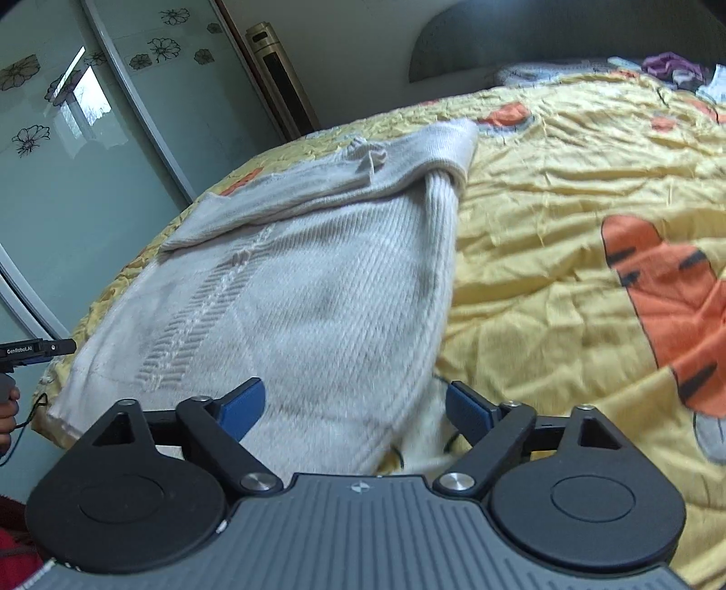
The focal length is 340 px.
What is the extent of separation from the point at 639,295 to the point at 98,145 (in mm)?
1308

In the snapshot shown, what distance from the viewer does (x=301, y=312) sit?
0.239 metres

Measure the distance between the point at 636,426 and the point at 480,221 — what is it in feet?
0.622

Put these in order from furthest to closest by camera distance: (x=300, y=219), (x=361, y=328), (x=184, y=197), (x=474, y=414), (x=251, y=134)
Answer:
1. (x=251, y=134)
2. (x=184, y=197)
3. (x=300, y=219)
4. (x=361, y=328)
5. (x=474, y=414)

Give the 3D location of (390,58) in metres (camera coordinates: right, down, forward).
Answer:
(0.153, -1.133, 1.252)

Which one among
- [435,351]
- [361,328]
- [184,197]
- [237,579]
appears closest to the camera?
[237,579]

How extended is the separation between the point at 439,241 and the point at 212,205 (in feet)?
1.618

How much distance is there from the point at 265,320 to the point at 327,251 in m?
0.091

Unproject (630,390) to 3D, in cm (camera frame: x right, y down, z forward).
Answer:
(12.1, 3.8, 11.0)

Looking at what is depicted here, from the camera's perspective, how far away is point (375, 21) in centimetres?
113.5

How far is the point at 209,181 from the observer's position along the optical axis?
1216mm

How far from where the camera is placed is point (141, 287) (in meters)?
0.439

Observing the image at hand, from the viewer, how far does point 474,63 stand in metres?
1.160

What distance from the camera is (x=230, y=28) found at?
122.6 centimetres

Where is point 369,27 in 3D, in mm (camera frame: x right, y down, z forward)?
(52, -1271, 1162)

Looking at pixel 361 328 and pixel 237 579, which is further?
pixel 361 328

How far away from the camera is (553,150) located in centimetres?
30.1

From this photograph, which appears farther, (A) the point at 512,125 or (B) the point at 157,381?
(A) the point at 512,125

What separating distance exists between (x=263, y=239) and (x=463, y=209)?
0.225 metres

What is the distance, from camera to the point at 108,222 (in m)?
0.850

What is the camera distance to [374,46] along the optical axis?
122.7 centimetres

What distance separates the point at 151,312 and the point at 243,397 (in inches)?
12.40

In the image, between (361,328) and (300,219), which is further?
(300,219)
